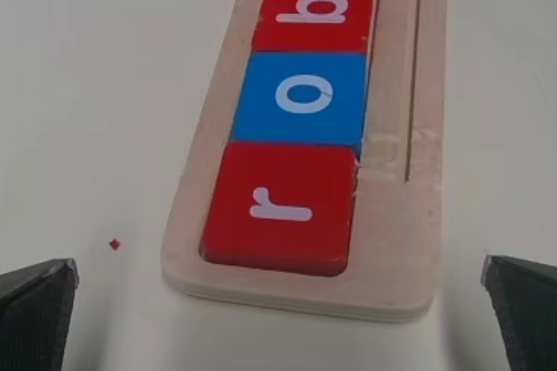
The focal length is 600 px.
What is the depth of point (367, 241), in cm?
12.1
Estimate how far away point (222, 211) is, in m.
0.125
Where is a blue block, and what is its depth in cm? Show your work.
Pixel: (299, 98)
Opposite edges: (242, 90), (364, 104)
Apparent size = sqrt((364 - 242)^2 + (104 - 90)^2) = 123 px
Real size: about 2.9 cm
Depth = focal length * real size / apparent size = 600 * 2.9 / 123 = 14.1 cm
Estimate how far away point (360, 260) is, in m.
0.119
